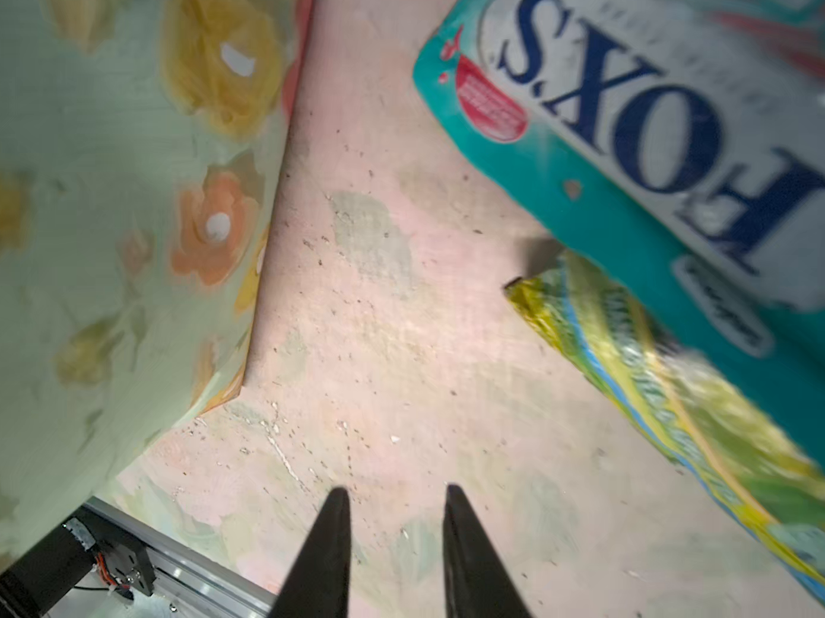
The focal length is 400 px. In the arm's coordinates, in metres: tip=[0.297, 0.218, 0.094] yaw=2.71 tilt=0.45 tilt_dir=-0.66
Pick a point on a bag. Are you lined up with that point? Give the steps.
Bag: pixel (26, 153)
Where the gripper would land: (472, 341)
Gap right in the picture ≈ -0.075 m
Gap up in the picture ≈ 0.074 m
Picture right, in the arm's axes = (cos(yaw), sin(yaw)) = (cos(2.71), sin(2.71)) = (-0.908, 0.418)
Picture up, in the arm's axes = (-sin(yaw), cos(yaw)) = (-0.418, -0.908)
Move = gap right · picture right + gap up · picture up = -0.075 · (-0.908, 0.418) + 0.074 · (-0.418, -0.908) = (0.037, -0.099) m
Target = tip + move = (0.297, 0.218) + (0.037, -0.099) = (0.334, 0.119) m
Length of the move = √(0.037² + (-0.099)²) = 0.106 m
Lined up (within 0.02 m)? 0.106 ≥ 0.02, so no
